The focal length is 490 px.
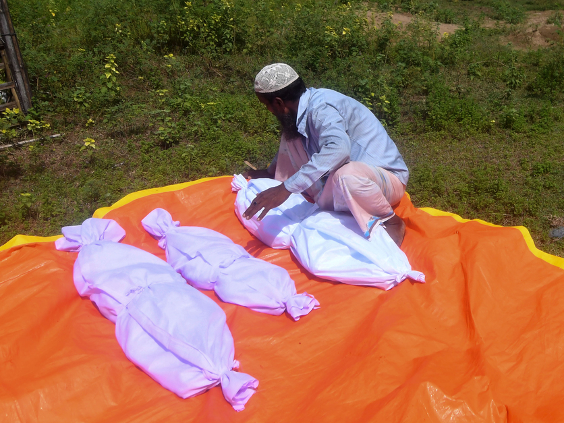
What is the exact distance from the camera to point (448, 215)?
10.8 ft

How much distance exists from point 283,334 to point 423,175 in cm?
220

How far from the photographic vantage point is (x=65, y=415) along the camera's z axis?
1962mm

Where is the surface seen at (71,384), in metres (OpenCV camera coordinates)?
(-0.87, 0.72, 2.05)

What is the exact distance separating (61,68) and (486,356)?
15.5 feet

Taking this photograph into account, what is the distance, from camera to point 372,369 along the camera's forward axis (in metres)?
2.10

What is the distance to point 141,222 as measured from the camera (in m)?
3.17

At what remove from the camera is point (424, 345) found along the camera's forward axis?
7.30 feet

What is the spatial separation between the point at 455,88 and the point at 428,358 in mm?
3980

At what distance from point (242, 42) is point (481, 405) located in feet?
17.0

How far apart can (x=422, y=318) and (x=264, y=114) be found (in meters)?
3.03

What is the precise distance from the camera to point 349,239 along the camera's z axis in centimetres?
280

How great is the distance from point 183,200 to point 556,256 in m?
2.46

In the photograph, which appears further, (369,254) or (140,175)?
(140,175)

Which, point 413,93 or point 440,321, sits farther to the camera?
point 413,93

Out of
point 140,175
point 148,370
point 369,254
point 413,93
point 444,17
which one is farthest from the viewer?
point 444,17

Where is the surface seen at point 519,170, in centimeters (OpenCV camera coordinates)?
(200, -35, 415)

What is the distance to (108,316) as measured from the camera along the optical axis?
2466 mm

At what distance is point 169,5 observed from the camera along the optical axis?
20.1ft

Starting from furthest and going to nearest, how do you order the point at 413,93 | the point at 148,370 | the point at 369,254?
the point at 413,93
the point at 369,254
the point at 148,370

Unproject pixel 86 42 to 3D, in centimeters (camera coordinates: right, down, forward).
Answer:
(-225, -194, 561)

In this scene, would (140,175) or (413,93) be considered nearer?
(140,175)

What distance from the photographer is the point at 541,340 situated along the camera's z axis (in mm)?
2215
